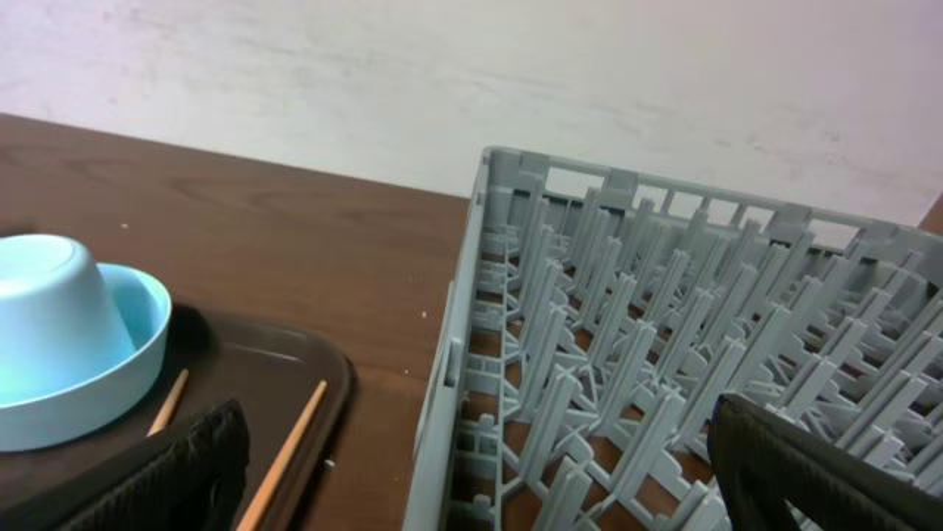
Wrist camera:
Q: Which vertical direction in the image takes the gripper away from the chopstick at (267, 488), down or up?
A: up
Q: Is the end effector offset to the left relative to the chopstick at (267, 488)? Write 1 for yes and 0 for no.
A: 0
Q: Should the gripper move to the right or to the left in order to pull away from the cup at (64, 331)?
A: right
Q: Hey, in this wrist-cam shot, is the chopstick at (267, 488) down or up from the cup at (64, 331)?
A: down
